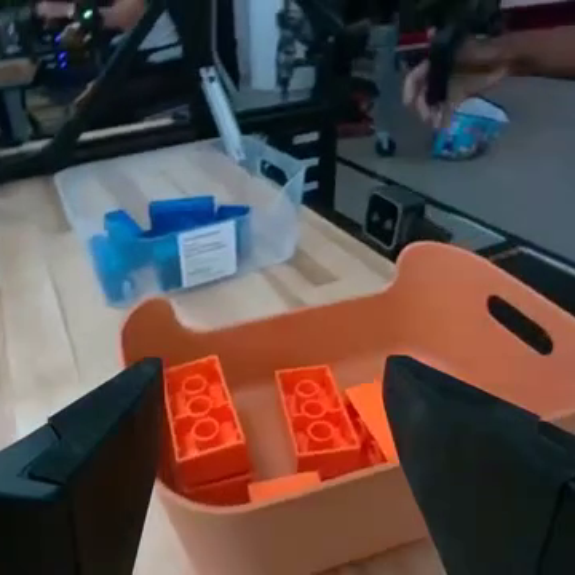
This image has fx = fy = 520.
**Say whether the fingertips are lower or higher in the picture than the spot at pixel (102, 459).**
higher

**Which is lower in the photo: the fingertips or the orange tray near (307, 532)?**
the orange tray near (307, 532)

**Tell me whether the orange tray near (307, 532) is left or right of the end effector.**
right

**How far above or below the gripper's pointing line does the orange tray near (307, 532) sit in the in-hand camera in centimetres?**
down by 9

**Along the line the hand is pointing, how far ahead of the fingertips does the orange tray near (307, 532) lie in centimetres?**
5

